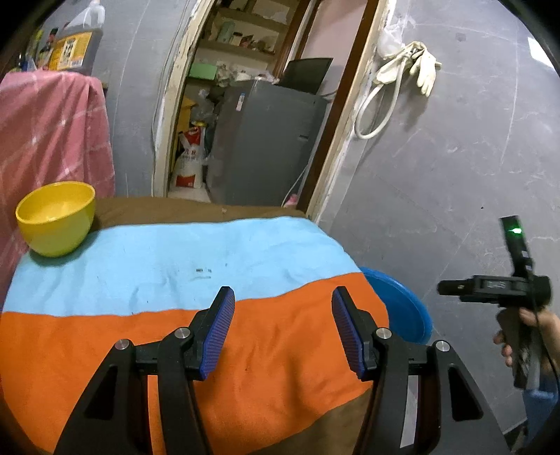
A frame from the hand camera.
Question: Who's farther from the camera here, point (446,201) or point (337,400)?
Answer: Of point (446,201) and point (337,400), the one with the larger depth is point (446,201).

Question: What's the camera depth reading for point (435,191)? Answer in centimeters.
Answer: The range from the camera to point (435,191) is 60.8 cm.

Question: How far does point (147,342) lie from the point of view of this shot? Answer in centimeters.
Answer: Looking through the camera, point (147,342) is about 14.2 cm away.

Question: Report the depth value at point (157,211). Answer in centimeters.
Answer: The camera sees point (157,211) at a depth of 30.4 cm.

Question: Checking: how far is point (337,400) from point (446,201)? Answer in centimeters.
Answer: distance from point (337,400) to point (446,201) is roughly 71.7 cm

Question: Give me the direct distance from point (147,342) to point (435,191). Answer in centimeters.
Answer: distance from point (147,342) to point (435,191) is roughly 85.0 cm

